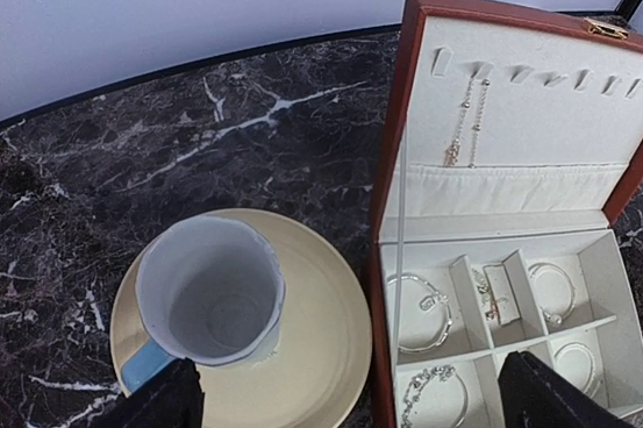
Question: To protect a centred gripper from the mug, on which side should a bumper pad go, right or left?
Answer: left

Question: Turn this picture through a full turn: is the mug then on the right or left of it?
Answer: left

